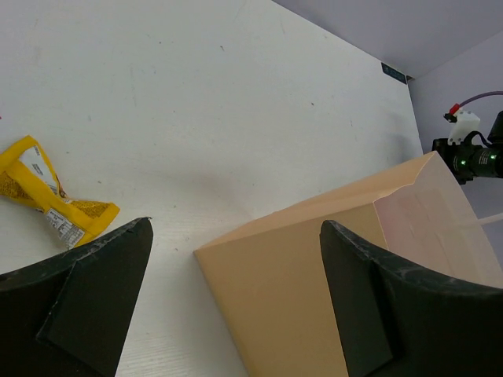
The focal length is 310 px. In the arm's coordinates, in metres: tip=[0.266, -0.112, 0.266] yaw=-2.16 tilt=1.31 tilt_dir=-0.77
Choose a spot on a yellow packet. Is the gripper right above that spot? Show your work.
Yellow packet: at (28, 178)
Going straight down, the gripper lands at: (119, 273)
Gap right in the image ≈ -0.103 m
Gap up in the image ≈ 0.079 m
Image right, in the arm's axes = (cos(yaw), sin(yaw)) = (cos(-2.16), sin(-2.16)) = (-0.556, -0.831)
Image up, in the arm's axes = (-sin(yaw), cos(yaw)) = (0.831, -0.556)
Move = gap right × image right + gap up × image up = -0.103 × (-0.556, -0.831) + 0.079 × (0.831, -0.556) = (0.123, 0.042) m
New position = tip + move = (0.266, -0.112) + (0.123, 0.042) = (0.389, -0.070) m
Length of the move = √(0.123² + 0.042²) = 0.130 m
Lined up (within 0.02 m)? 0.130 ≥ 0.02, so no
